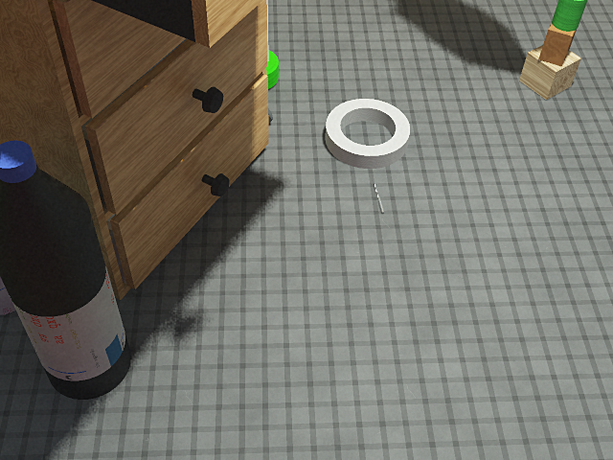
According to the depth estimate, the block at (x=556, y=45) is 105.6 cm from the camera.
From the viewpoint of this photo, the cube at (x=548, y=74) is 108.5 cm away.
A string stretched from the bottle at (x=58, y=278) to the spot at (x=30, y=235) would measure 5.0 cm.
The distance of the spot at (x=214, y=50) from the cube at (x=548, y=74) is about 53.2 cm.
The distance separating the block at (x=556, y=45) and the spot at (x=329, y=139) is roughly 34.8 cm.
